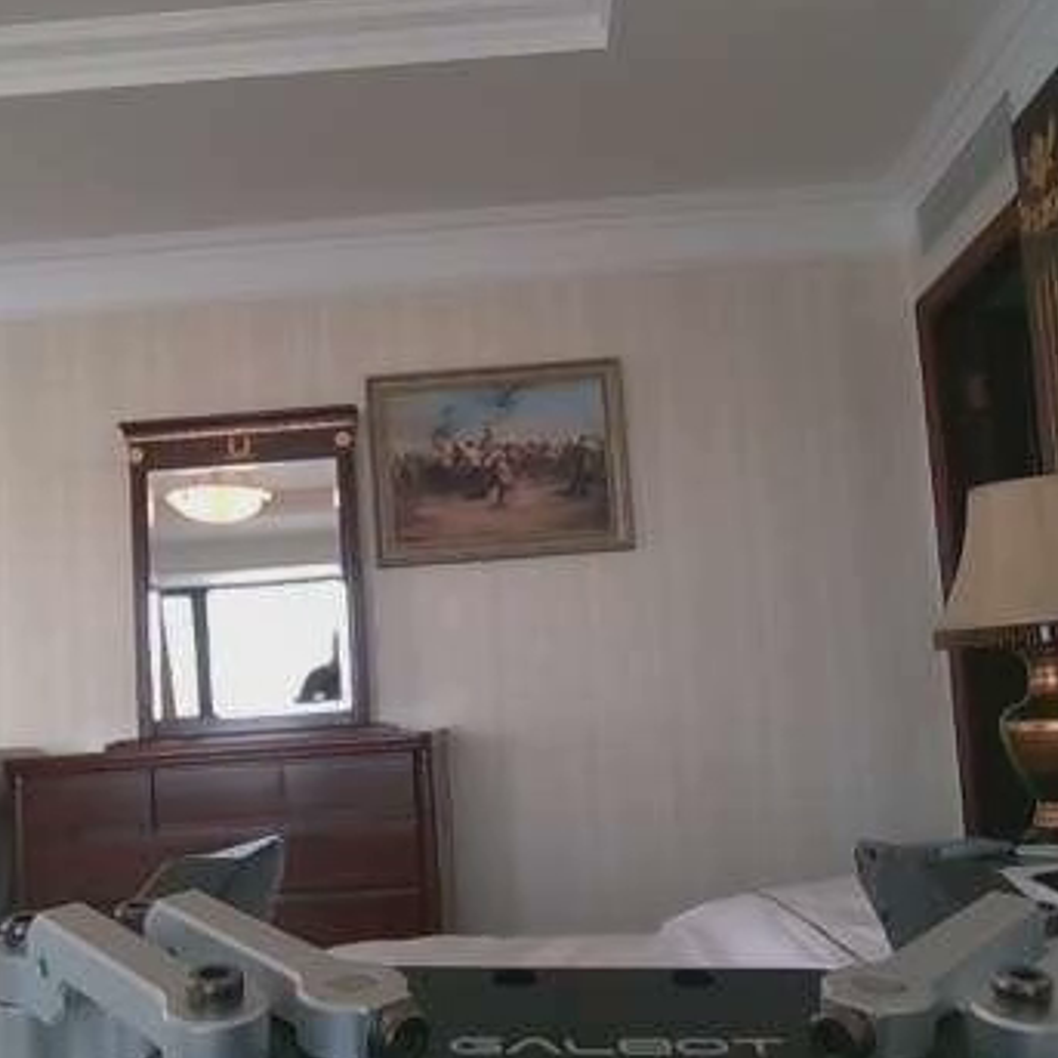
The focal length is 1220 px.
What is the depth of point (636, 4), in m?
2.639
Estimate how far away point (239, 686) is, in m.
3.565
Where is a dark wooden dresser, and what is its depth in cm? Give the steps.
Location: (356, 794)
Edges: (17, 852), (448, 829)
Size in pixels = √((448 − 17)² + (852 − 829)²) = 432 px
True size ≈ 112.1 cm
Depth = focal length × true size ÷ size in pixels = 1220 × 112.1 ÷ 432 = 316.6 cm
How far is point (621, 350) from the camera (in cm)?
365.7
